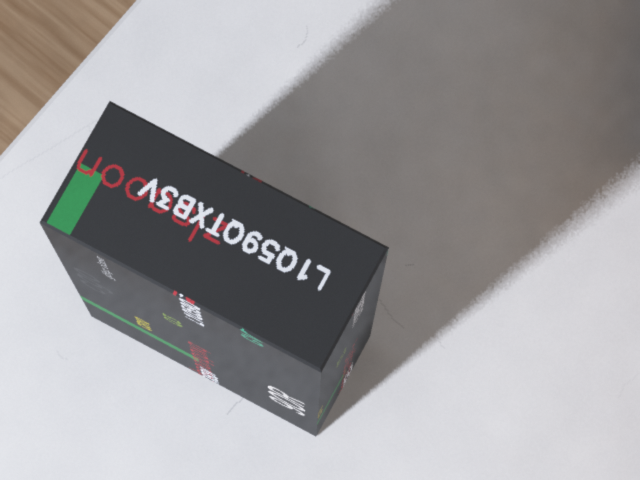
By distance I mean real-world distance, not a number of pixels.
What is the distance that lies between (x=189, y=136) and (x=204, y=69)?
0.080 feet

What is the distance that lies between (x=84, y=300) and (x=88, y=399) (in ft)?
0.144

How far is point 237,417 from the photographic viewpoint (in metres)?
0.715

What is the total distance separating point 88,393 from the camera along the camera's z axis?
2.349ft

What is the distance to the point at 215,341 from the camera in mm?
617

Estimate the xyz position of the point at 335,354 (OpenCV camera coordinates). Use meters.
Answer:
(0.004, 0.031, 0.586)

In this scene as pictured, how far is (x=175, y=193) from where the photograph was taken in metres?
0.576

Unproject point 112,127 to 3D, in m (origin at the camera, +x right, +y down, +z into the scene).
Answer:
(-0.056, -0.030, 0.579)

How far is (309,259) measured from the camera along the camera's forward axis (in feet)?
1.878

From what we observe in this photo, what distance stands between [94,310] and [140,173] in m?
0.132

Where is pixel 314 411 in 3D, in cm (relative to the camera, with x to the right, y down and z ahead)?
(-0.2, 5.2, 65.1)

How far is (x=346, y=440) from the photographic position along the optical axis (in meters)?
0.714

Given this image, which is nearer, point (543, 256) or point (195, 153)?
point (195, 153)

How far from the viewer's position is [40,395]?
71.6 centimetres

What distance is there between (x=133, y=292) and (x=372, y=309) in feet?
0.264

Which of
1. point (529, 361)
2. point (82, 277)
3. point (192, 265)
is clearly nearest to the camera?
point (192, 265)

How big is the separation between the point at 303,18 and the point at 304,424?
0.144 m

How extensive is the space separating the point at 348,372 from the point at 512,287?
66 millimetres

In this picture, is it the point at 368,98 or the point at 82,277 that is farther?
the point at 368,98

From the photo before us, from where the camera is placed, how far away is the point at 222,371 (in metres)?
0.676

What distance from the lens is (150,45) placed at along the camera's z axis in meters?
0.741

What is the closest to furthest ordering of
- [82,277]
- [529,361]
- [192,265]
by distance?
[192,265], [82,277], [529,361]

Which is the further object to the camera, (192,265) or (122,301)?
(122,301)
